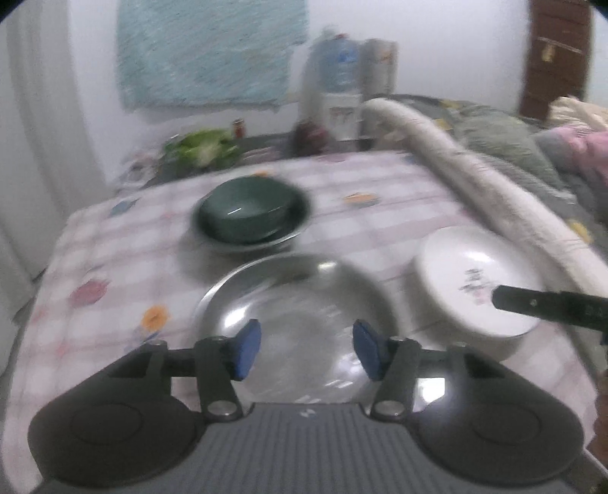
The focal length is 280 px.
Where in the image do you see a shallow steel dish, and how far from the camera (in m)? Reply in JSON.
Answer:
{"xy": [296, 228], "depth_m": 0.348}

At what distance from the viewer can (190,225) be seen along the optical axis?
0.34m

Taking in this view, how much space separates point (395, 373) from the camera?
0.251ft

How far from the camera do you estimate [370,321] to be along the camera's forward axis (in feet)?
0.92

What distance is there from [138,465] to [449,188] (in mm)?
609

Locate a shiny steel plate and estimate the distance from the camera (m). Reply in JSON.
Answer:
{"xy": [293, 304], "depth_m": 0.305}

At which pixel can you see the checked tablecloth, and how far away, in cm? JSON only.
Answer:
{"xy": [95, 247], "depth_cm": 38.1}

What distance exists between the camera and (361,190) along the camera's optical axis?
1.601 ft

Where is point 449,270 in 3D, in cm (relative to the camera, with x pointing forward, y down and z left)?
(34.1, 1.6, -18.8)

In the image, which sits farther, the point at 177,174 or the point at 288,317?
the point at 177,174

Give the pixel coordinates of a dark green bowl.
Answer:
(247, 212)

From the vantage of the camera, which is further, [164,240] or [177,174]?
[177,174]

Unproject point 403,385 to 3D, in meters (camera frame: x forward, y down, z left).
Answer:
(0.069, 0.035, -0.027)

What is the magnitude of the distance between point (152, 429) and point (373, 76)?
2.23 m

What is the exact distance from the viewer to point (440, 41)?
5.375 feet

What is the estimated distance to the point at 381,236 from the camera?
0.39 m

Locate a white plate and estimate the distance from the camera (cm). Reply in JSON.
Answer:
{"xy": [467, 281], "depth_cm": 32.8}

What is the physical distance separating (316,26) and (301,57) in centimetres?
27.0

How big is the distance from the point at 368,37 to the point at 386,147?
1.54 m

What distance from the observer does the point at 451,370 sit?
7.2 cm

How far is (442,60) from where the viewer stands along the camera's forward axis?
1758mm
